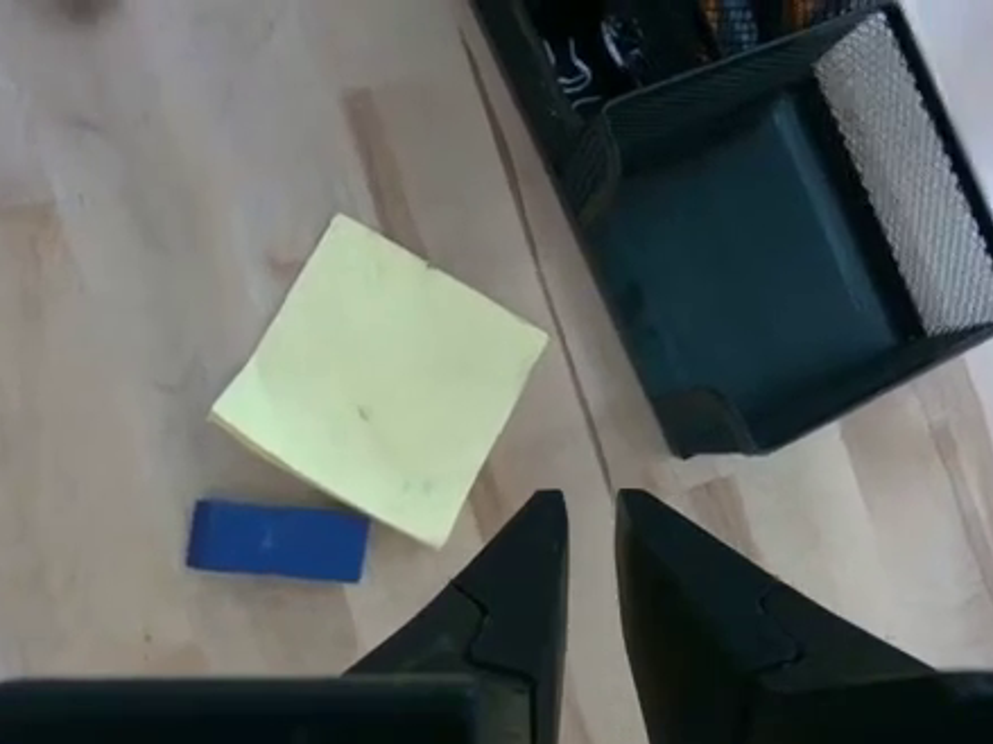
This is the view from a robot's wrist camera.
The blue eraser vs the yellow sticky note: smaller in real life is the blue eraser.
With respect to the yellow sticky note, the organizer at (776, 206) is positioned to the right in the frame.
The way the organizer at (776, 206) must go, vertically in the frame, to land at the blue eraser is down.
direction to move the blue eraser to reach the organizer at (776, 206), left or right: right
